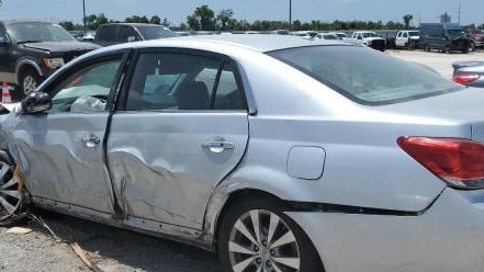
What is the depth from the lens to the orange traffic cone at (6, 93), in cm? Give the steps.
Edges: (5, 82), (5, 103)
Real size parallel to the image plane ≈ 36.2 cm
Size in the image = 103 - 82 = 21 px
Focal length ≈ 640 px
Distance from the camera = focal length · real size / size in the image = 640 · 36.2 / 21 = 1103.2 cm
